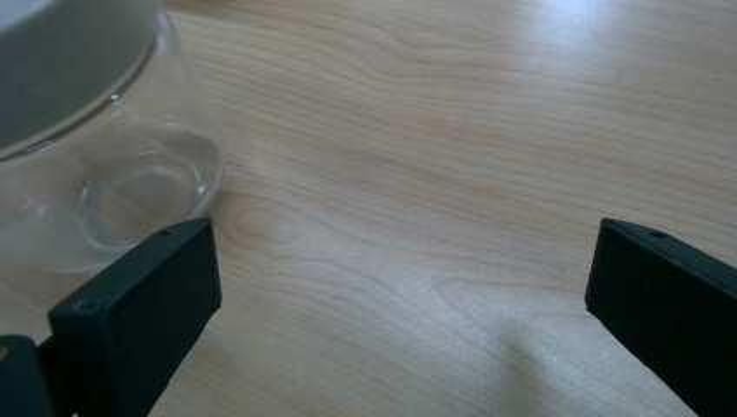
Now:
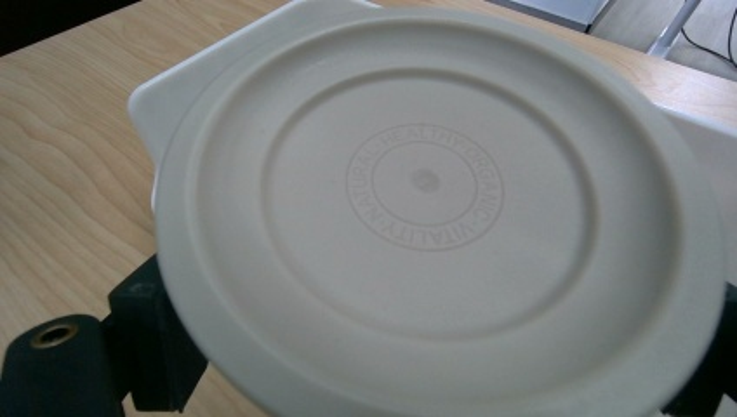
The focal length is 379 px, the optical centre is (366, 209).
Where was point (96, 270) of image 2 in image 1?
out of view
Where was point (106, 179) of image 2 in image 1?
out of view
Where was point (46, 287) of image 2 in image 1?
out of view
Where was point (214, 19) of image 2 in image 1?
out of view
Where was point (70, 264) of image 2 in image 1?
out of view
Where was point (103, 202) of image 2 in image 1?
out of view
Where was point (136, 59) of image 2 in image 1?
out of view
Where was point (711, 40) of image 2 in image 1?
out of view
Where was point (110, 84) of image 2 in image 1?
out of view
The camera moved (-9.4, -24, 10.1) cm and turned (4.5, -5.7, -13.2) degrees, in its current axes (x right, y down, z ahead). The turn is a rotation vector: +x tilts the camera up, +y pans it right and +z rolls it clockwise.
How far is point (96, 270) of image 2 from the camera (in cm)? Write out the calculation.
Same point in image 1: out of view, so can't triangulate
Estimated depth ~ 20.4 cm
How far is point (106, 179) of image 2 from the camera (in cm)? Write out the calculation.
Same point in image 1: out of view, so can't triangulate
Estimated depth ~ 24.3 cm
